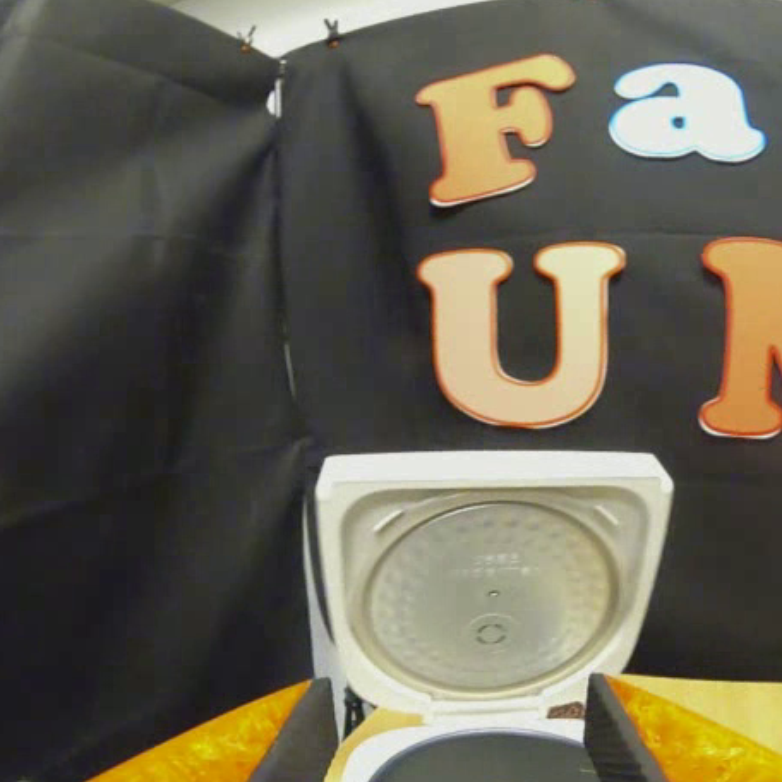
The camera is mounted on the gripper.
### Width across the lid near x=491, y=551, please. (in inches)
9.1

